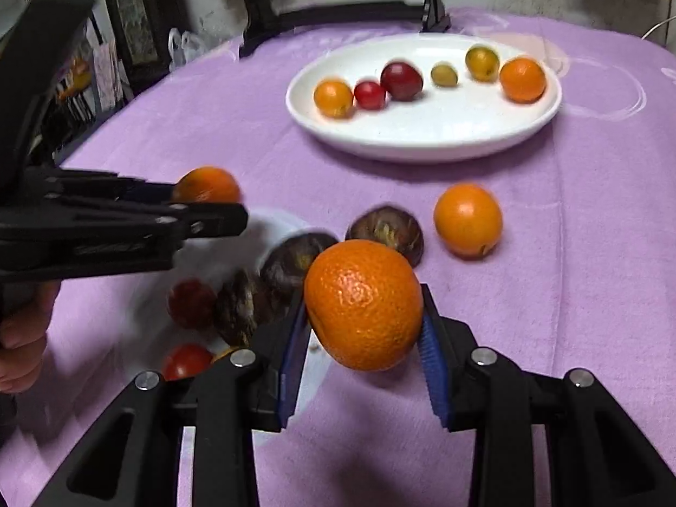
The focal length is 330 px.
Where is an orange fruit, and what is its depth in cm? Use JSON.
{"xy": [361, 290], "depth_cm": 9.5}
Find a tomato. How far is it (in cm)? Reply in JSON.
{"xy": [186, 361], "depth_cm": 13.1}
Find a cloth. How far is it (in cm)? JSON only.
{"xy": [647, 261], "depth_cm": 14.5}
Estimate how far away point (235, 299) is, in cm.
14.8
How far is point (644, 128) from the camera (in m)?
0.224
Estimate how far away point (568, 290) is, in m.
0.151
